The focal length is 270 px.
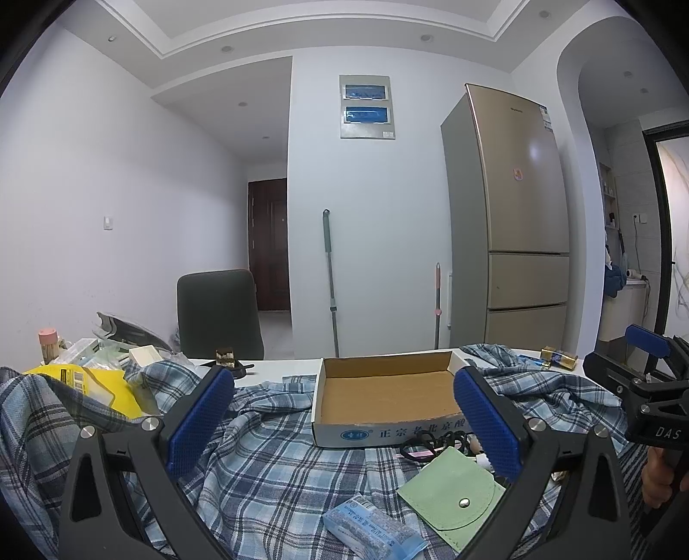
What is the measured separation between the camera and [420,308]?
5.043 feet

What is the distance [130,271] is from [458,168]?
90.30 inches

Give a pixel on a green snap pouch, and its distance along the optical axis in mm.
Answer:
[452,491], 175 mm

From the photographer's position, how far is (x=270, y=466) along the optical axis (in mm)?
241

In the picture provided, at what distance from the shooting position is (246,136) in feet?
9.077

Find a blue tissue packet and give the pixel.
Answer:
[370,530]

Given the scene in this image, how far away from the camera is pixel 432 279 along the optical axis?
4.968ft

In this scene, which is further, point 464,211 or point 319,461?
point 464,211

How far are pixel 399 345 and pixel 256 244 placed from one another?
3272mm

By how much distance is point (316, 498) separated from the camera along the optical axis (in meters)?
0.199

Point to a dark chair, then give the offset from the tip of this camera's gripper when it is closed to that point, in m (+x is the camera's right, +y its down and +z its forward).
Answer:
(220, 315), offset (-0.530, 0.069, 0.914)

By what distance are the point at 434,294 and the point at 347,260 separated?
558 millimetres

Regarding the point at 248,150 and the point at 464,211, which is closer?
the point at 464,211

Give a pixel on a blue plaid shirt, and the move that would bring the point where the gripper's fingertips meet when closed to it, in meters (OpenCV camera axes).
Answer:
(267, 465), offset (-0.086, 0.162, 0.111)

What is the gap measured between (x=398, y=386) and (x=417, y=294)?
117.1 centimetres

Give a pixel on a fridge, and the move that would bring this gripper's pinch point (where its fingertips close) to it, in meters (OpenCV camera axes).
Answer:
[517, 224], offset (0.764, -0.327, 0.831)

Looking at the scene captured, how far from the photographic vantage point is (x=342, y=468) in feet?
0.802

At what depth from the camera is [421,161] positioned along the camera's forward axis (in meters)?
1.418

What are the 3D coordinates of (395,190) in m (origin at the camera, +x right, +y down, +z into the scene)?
(0.299, -0.585, 1.450)

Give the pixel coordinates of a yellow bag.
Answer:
(86, 384)

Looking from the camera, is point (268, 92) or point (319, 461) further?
point (268, 92)

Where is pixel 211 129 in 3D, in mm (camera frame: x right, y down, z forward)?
(-1529, -1865, 2351)

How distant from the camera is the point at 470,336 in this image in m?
1.242
